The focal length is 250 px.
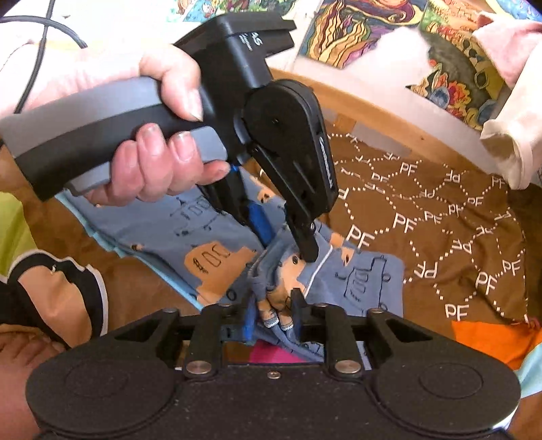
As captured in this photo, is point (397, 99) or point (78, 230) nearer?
point (78, 230)

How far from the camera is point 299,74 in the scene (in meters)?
0.577

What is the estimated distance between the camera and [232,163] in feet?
0.522

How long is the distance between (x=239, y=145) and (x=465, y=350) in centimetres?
15.0

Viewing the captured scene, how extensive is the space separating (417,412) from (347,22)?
74.2cm

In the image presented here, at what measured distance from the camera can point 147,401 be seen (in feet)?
0.130

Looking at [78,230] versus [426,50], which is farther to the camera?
[426,50]

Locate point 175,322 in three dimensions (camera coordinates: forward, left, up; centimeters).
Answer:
(8.0, 3.5, -3.1)

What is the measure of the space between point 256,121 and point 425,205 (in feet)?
1.135

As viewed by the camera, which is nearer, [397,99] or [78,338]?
[78,338]

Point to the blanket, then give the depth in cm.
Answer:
[423, 219], 32.1 cm

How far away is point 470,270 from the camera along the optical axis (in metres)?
0.248

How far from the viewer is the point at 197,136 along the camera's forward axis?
0.415ft

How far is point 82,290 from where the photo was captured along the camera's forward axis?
0.134 metres

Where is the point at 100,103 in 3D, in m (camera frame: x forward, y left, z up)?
(0.079, 0.075, 0.056)

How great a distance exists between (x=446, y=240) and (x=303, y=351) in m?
0.267

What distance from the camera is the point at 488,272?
0.227 meters

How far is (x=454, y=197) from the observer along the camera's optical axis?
0.372 meters
